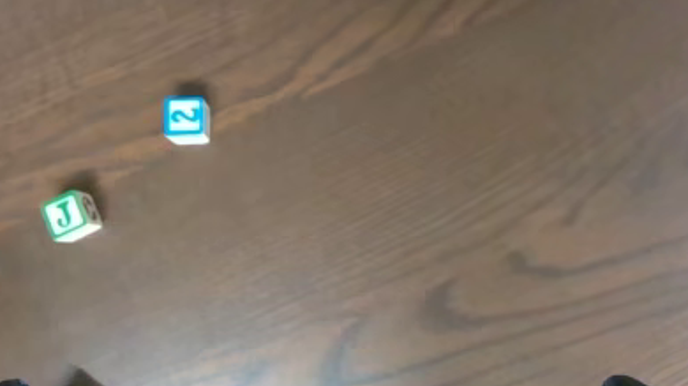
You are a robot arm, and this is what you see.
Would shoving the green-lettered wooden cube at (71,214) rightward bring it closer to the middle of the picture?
yes
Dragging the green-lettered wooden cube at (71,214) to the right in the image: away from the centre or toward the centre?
toward the centre
